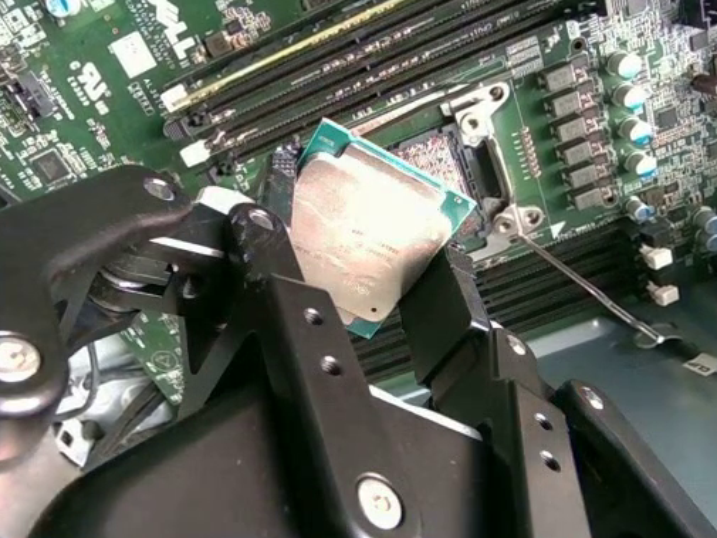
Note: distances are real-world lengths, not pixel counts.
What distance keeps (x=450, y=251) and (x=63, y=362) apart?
0.340 ft

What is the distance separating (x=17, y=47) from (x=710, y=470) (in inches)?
11.08

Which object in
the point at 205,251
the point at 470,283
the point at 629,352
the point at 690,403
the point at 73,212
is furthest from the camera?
the point at 629,352

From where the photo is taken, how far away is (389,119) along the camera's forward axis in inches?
8.32

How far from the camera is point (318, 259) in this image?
144 mm

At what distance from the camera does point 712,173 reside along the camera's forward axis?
235 mm

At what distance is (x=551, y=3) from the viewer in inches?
7.62

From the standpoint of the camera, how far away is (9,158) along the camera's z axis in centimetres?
20.8

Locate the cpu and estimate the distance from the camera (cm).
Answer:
(375, 242), 14.6 cm

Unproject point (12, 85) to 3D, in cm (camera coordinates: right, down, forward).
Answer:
(-12.5, -6.6, 19.1)

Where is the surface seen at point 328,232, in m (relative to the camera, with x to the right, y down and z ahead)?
(-0.008, -0.009, 0.143)

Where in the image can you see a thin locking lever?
[579,283]

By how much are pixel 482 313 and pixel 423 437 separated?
50 millimetres

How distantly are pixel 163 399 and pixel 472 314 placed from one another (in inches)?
8.43

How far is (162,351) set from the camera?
0.853 ft

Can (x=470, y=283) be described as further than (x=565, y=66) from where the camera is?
No

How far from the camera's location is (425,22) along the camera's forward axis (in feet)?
0.636

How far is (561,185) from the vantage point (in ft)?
0.761
